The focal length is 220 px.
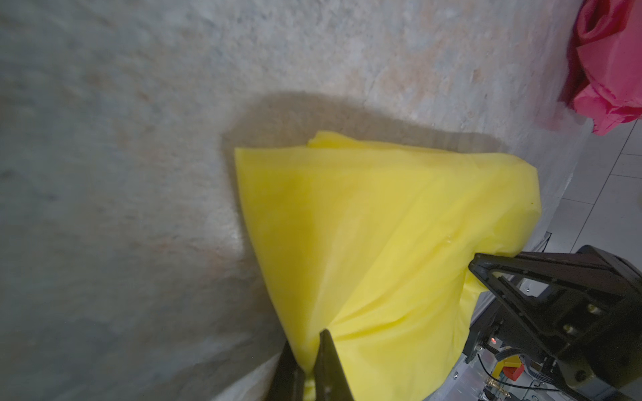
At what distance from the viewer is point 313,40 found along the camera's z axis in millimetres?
62

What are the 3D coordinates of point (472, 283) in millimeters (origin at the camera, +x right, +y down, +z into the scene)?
(151, 68, 214)

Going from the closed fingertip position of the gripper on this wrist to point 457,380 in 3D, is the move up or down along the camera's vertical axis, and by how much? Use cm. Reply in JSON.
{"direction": "down", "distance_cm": 23.5}

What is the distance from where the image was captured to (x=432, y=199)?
117 mm

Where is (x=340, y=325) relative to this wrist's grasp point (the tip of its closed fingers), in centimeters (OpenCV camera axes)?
(1.2, 0.2, 1.0)

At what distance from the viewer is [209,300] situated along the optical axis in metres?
0.068

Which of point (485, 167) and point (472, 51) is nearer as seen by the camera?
point (472, 51)

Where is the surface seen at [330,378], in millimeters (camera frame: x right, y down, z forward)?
(5, 46, 64)

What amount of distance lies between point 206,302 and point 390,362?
0.125 m

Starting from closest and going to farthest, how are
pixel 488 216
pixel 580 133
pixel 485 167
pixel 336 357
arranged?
pixel 336 357 < pixel 485 167 < pixel 488 216 < pixel 580 133

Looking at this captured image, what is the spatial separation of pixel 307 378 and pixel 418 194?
8.5 centimetres

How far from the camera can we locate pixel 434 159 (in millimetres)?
111

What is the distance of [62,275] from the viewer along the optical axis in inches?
1.83

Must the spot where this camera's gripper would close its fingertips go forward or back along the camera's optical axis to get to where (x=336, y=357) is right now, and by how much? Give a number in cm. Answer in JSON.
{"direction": "back", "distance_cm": 2.2}

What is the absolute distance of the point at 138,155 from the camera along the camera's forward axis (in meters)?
0.048

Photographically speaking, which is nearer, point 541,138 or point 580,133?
point 541,138

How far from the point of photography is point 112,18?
40 millimetres

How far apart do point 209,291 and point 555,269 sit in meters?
0.239

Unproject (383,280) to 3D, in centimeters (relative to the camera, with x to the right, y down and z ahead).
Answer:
(3.4, 3.5, 11.3)

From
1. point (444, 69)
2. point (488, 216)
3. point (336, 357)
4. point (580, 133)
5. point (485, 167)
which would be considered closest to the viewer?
point (336, 357)

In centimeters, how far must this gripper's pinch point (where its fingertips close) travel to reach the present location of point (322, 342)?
1.5

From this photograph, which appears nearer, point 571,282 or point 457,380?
point 571,282

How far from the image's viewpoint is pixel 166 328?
6.3 centimetres

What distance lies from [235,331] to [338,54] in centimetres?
9.1

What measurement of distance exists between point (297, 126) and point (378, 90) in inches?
1.42

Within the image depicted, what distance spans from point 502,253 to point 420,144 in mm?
155

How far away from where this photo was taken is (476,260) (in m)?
0.186
